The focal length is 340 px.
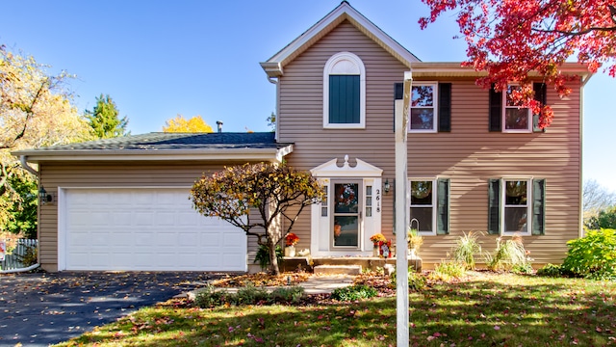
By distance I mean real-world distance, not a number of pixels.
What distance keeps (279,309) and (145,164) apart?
5.42 metres

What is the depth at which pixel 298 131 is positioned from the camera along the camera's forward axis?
8.91 metres

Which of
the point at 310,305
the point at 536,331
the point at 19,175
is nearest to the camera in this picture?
the point at 536,331

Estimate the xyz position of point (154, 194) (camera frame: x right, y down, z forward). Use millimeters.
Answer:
(-3845, 518, 8438)

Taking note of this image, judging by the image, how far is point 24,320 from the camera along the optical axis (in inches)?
190

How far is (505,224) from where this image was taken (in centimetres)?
882

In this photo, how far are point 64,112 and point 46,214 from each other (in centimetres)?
717

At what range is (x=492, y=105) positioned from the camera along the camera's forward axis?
8.81m

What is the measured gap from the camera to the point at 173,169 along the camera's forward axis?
8336mm

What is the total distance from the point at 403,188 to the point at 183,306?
4210mm

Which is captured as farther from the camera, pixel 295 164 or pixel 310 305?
pixel 295 164

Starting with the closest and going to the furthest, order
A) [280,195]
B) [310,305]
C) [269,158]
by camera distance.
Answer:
[310,305] → [280,195] → [269,158]

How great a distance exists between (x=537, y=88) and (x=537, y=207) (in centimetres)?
312

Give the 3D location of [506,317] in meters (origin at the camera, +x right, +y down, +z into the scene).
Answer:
(2.66, 1.92, 4.50)

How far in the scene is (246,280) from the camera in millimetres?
6922

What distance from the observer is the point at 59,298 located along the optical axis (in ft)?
19.4

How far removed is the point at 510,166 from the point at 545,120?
1.69 metres

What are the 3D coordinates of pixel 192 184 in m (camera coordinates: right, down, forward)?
(-2.86, 0.27, 8.32)

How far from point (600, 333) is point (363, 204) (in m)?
5.19

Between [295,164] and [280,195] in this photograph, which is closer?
[280,195]

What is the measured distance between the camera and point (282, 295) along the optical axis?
5.43m

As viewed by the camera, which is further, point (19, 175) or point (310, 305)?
point (19, 175)

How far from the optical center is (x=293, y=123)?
8930mm
